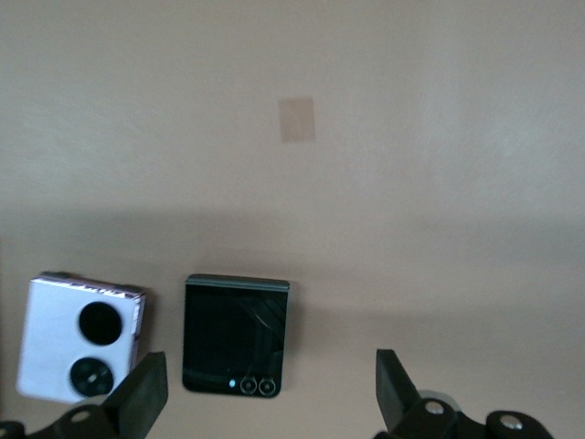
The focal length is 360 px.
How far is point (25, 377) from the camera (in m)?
0.250
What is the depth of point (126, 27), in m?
0.237
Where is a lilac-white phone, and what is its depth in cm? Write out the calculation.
Location: (80, 339)
Edges: (71, 402), (88, 280)
Size in pixels = √((88 - 71)² + (402 - 280)²) = 123 px
Actual size ≈ 8.8 cm
Distance from the camera = focal length × actual size / size in pixels = 360 × 8.8 / 123 = 25.8 cm
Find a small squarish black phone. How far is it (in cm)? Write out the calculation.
Location: (236, 334)
Edges: (229, 394), (238, 277)
Size in pixels = √((238 - 229)² + (394 - 277)²) = 117 px
Actual size ≈ 8.3 cm
Distance from the camera = focal length × actual size / size in pixels = 360 × 8.3 / 117 = 25.5 cm
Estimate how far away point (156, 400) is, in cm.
13.9
